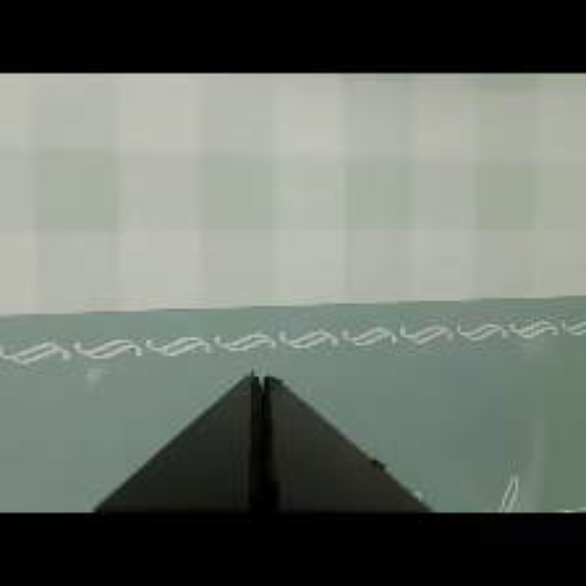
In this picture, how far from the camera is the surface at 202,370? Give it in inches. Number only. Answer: 12.7
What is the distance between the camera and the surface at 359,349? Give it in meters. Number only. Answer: 0.342
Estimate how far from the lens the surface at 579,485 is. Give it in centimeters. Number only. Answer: 38.5
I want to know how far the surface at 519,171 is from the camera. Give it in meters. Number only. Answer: 0.358
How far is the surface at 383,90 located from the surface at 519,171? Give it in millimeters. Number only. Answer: 93
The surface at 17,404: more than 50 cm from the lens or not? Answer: no
